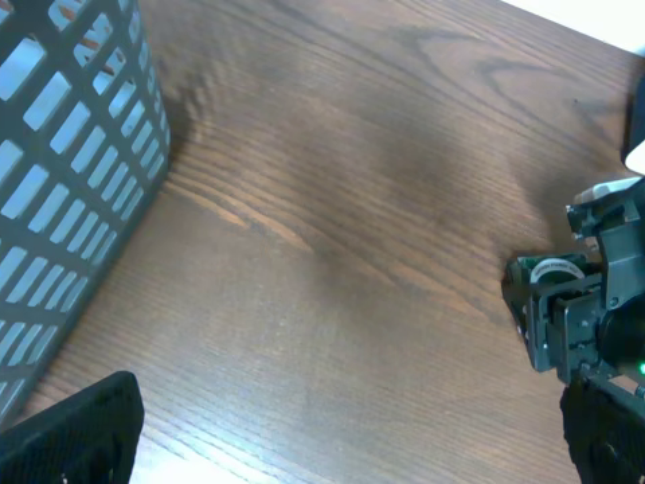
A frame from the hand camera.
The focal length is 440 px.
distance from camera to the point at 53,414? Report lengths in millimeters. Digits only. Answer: 77
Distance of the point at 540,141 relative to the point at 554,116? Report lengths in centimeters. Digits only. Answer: 3.6
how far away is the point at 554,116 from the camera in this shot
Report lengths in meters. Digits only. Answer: 0.435
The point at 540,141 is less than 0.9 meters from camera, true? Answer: Yes
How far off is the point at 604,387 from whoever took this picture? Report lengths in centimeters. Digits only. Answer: 7.8
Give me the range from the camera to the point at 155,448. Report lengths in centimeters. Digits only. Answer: 33.1
